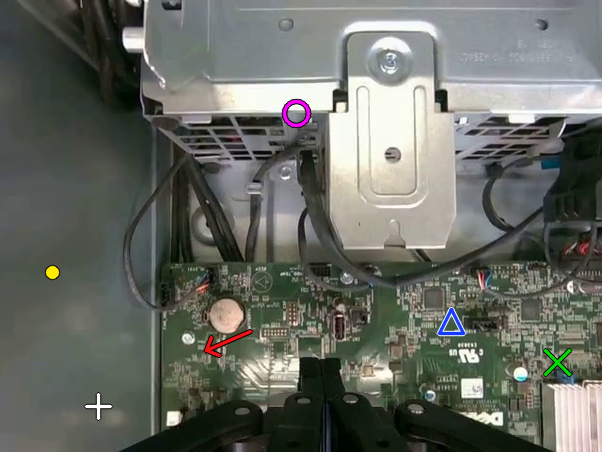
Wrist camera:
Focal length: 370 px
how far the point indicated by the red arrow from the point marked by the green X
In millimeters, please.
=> Roughly 209 millimetres.
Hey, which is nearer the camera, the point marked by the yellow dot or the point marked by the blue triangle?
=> The point marked by the yellow dot.
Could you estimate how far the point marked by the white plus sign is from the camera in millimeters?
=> Roughly 155 millimetres.
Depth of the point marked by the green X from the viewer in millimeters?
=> Roughly 219 millimetres.
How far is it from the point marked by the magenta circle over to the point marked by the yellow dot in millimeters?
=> Roughly 104 millimetres.
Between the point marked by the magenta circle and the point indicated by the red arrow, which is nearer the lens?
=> The point marked by the magenta circle.
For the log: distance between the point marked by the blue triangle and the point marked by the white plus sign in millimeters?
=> Roughly 188 millimetres.
